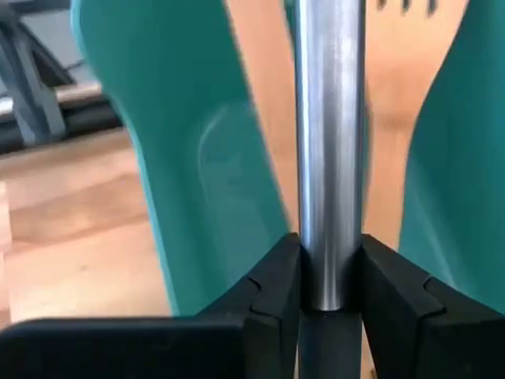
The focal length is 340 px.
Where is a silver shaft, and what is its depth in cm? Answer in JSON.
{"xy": [330, 19], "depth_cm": 8.2}
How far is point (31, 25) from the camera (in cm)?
23.5
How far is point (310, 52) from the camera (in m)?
0.085
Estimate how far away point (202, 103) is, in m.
0.219
